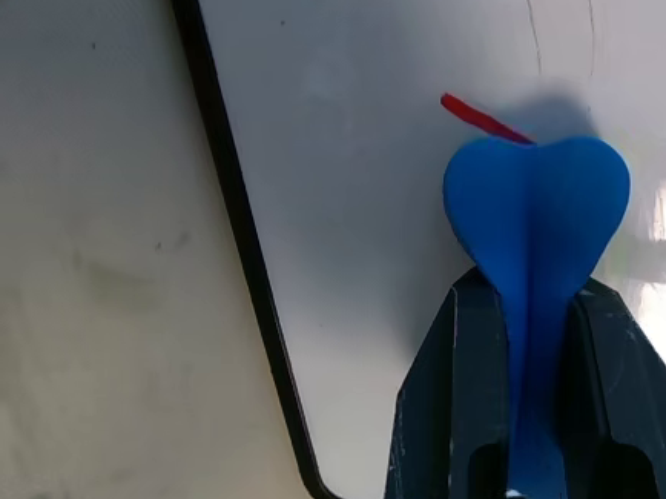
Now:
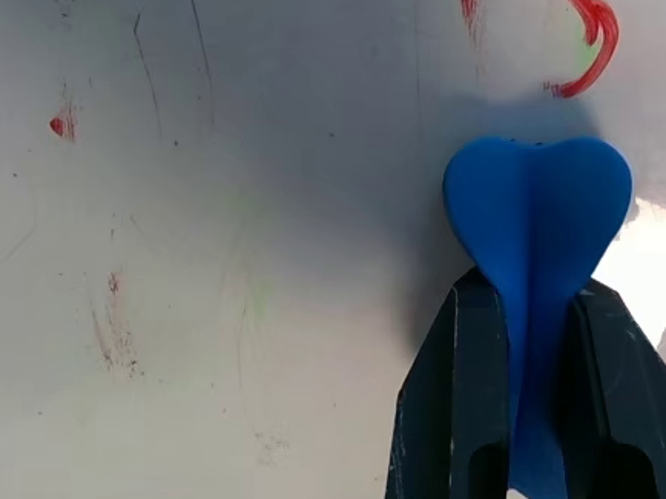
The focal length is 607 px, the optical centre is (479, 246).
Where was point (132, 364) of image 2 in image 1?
hidden
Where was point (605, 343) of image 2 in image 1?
on the gripper
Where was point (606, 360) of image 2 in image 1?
on the gripper
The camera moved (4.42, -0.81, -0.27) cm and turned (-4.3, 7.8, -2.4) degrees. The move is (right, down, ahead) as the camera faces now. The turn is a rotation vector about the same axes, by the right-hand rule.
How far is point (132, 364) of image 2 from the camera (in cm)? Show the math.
Same point in image 1: hidden, so can't triangulate
Estimated depth ≈ 14.0 cm
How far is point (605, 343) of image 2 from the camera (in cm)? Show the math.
Same point in image 1: it moves with the camera, so can't triangulate
Estimated depth ≈ 9.5 cm
